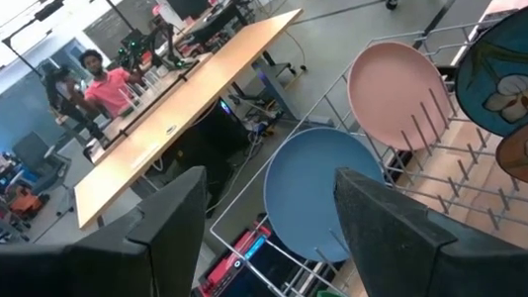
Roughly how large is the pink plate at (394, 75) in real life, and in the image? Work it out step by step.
Real span ≈ 19.4 cm
Edge pixels: (372, 45), (422, 146)
Span in pixels = sqrt((422 - 372)^2 + (146 - 45)^2) = 113 px
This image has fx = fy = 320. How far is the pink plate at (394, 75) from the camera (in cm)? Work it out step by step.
Distance from the camera = focal length * real span / span in pixels = 320 * 19.4 / 113 = 54.9 cm
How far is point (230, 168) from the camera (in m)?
2.570
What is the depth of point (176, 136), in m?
1.714
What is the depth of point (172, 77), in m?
2.654
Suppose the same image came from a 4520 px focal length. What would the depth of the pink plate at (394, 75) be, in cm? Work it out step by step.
Distance from the camera = focal length * real span / span in pixels = 4520 * 19.4 / 113 = 776.0 cm
